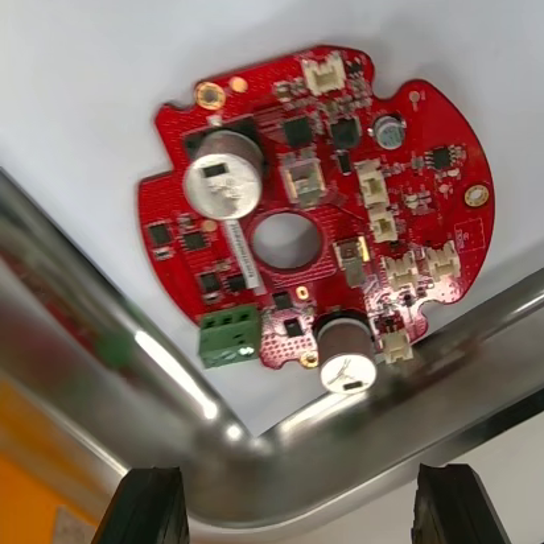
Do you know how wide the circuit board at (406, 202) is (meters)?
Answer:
Probably around 0.090 meters.
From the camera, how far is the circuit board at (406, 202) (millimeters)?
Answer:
I'd say 131 millimeters.
